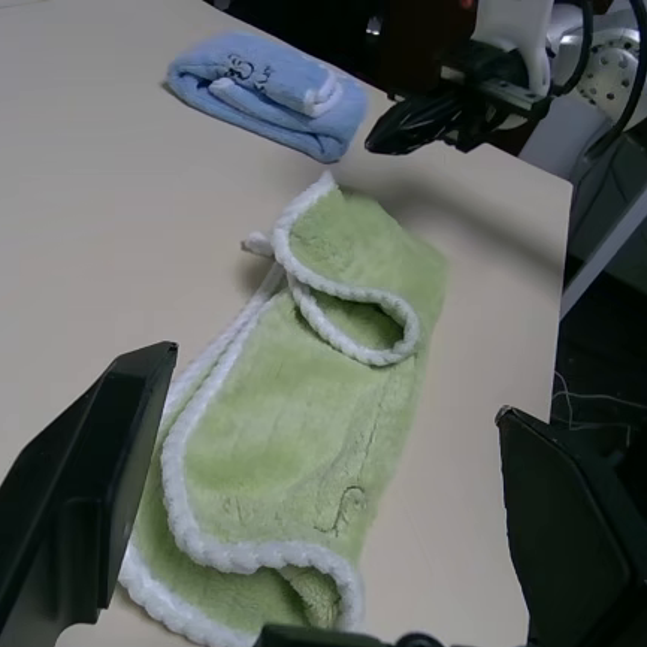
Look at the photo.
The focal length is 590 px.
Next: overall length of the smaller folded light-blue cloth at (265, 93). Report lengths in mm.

163mm.

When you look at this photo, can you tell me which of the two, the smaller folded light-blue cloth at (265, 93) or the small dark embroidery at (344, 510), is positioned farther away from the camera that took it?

The smaller folded light-blue cloth.

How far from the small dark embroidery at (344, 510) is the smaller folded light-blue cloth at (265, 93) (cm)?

38.8cm.

